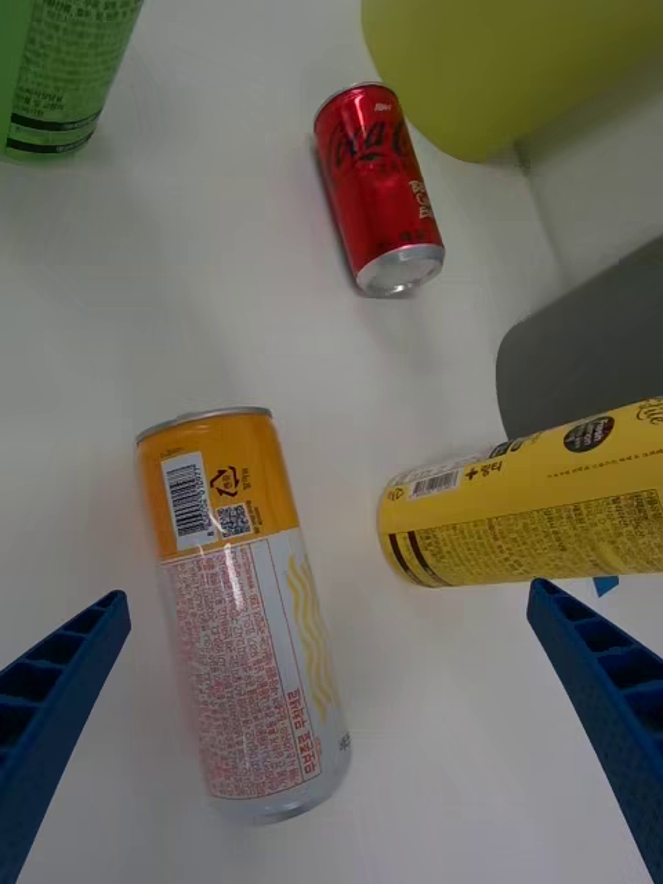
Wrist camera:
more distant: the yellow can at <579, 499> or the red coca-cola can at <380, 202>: The red coca-cola can.
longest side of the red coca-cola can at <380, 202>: 11.3 centimetres.
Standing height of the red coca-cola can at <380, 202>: 5.2 centimetres.
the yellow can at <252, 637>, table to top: 5.3 centimetres.
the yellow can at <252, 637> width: 4.8 centimetres.
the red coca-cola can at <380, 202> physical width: 5.2 centimetres.
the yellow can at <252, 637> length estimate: 13.0 centimetres.
